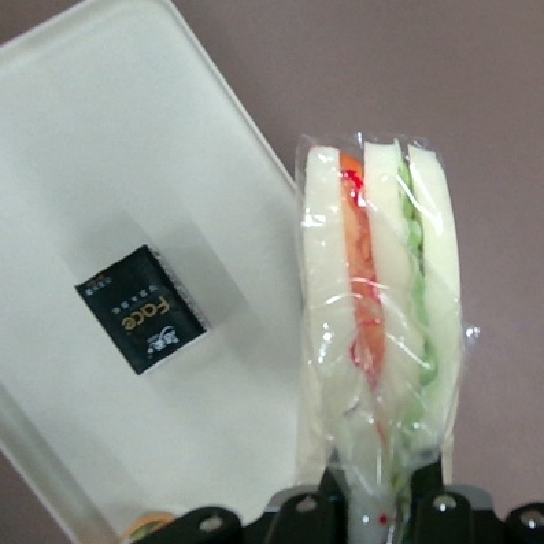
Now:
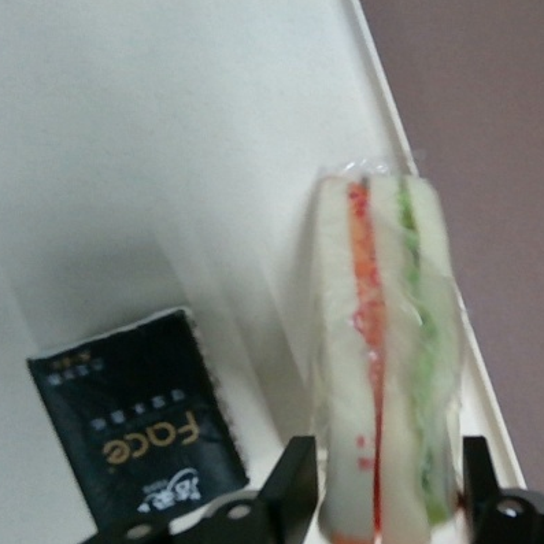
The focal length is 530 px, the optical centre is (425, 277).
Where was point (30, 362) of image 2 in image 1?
[76, 286]
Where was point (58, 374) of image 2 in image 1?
[90, 289]
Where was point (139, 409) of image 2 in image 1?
[134, 299]
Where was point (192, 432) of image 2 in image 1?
[165, 306]
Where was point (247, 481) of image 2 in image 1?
[204, 331]
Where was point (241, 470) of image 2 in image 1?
[199, 325]
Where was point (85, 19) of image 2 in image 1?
[59, 102]
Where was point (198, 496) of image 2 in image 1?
[176, 340]
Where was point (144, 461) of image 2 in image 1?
[144, 325]
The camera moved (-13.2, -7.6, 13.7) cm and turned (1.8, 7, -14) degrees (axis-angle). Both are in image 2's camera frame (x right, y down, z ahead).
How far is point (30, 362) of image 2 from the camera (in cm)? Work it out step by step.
Match in image 1: (76, 286)
Lens distortion: small
With the camera's turn undone = (76, 286) rotated by (-1.8, -7, 14) degrees = (-17, 203)
Shift in y = 203 - 362 = -159 px
Pixels from centre = 203 - 277 = -74 px
Depth = (focal length · move down - pixels from centre · move ahead) / shift = (530 · (-7.6) - (-74) · 13.7) / (-159) = (-4028 - (-1013.8)) / (-159) = -3014.2 / (-159) = 19.0 cm
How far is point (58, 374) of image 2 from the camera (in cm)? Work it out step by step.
Match in image 1: (90, 289)
Lens distortion: small
With the camera's turn undone = (90, 289) rotated by (-1.8, -7, 14) degrees = (-2, 210)
Shift in y = 210 - 374 = -164 px
Pixels from centre = 210 - 277 = -67 px
Depth = (focal length · move down - pixels from centre · move ahead) / shift = (530 · (-7.6) - (-67) · 13.7) / (-164) = (-4028 - (-917.9)) / (-164) = -3110.1 / (-164) = 19.0 cm
